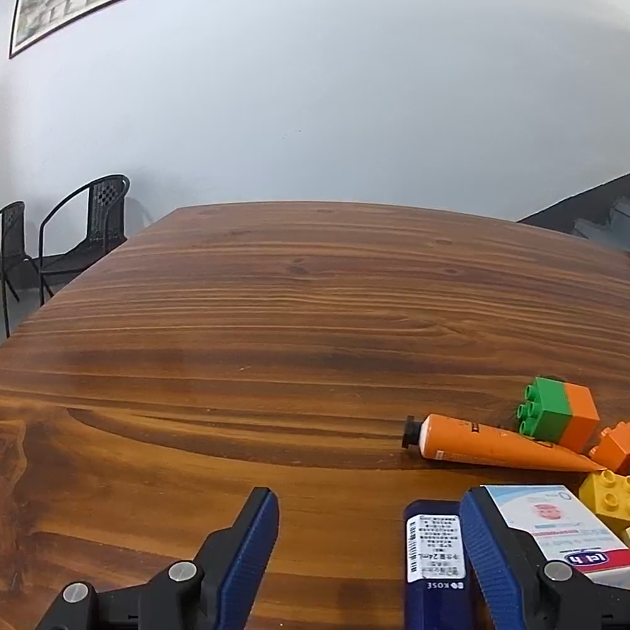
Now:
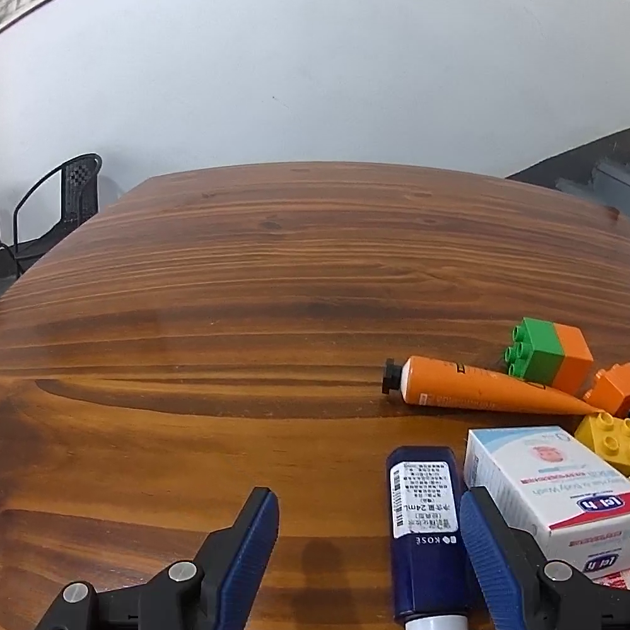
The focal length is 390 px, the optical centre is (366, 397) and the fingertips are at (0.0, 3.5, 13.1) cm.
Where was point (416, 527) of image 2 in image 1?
[428, 573]
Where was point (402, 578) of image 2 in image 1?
[413, 617]
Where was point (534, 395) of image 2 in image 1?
[541, 454]
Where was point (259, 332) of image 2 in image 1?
[285, 381]
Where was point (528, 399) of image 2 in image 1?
[536, 457]
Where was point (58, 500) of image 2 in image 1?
[89, 527]
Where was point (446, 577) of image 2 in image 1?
[452, 618]
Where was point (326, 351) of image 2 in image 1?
[349, 403]
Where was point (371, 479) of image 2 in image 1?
[389, 528]
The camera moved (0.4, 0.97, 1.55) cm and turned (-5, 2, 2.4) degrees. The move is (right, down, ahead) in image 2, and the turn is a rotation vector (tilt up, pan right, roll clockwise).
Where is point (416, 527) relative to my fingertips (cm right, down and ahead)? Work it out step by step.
Match in image 1: (428, 573)
Lens distortion: too large to triangulate
Depth by eye ≈ 12.6 cm
Right of the camera ≈ 1.7 cm
Down from the camera ≈ 4.4 cm
From the fingertips = (right, down, depth) − fingertips = (1.7, 4.4, 12.6) − (0.0, 3.5, 13.1) = (1.7, 0.9, -0.5) cm
Between the fingers? yes
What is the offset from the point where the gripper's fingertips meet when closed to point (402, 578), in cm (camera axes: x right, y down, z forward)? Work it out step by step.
Match in image 1: (413, 617)
Lens distortion: too large to triangulate
Depth by eye ≈ 11.6 cm
Right of the camera ≈ 1.2 cm
Down from the camera ≈ 5.8 cm
From the fingertips = (right, down, depth) − fingertips = (1.2, 5.8, 11.6) − (0.0, 3.5, 13.1) = (1.2, 2.3, -1.5) cm
Between the fingers? no
